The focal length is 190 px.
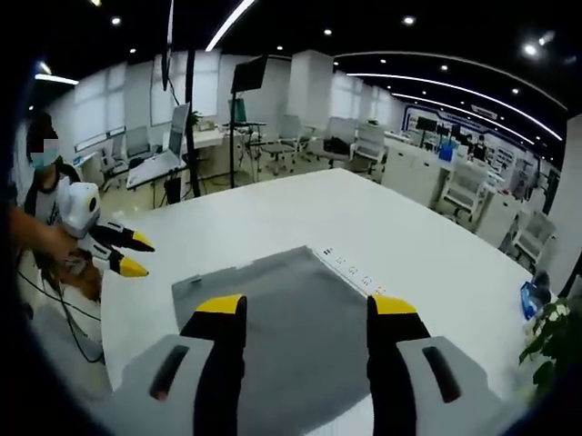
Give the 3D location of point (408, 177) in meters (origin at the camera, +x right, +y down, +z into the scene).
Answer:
(1.418, -0.460, 2.226)

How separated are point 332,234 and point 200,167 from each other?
3.047 metres

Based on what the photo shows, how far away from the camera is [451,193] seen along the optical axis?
1.779 metres

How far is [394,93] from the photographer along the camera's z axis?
5.314 meters

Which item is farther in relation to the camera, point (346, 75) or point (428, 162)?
point (346, 75)

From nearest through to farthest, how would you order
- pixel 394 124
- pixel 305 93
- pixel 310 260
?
pixel 310 260
pixel 305 93
pixel 394 124

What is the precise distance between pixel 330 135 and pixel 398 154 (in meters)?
1.020

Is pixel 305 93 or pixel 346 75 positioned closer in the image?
pixel 305 93

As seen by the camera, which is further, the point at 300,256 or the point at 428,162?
the point at 428,162

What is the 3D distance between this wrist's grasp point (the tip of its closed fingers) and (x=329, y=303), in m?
0.254

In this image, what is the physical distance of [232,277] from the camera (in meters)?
0.381

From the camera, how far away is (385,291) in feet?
1.224

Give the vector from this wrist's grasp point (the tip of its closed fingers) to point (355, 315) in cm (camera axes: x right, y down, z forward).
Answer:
(9.3, 14.2, 19.3)

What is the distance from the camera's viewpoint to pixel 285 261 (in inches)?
17.37

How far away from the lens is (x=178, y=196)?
1920mm

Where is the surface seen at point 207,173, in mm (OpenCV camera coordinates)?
(-1532, -639, 2887)

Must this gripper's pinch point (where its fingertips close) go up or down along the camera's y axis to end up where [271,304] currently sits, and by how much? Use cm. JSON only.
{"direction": "down", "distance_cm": 12.0}

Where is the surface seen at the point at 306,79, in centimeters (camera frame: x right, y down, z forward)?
(13.6, -291.0, 349.2)

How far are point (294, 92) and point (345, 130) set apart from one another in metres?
2.199

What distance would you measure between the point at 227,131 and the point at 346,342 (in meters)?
2.696

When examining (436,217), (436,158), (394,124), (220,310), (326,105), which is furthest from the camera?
(394,124)

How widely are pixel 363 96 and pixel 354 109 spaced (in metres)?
0.636

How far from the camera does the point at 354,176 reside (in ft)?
3.318

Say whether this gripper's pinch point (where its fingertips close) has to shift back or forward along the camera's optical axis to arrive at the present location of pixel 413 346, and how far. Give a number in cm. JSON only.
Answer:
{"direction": "back", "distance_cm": 8.0}

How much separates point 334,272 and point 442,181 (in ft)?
8.188

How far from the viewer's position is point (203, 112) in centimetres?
362.3

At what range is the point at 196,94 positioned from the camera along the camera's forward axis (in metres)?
3.329
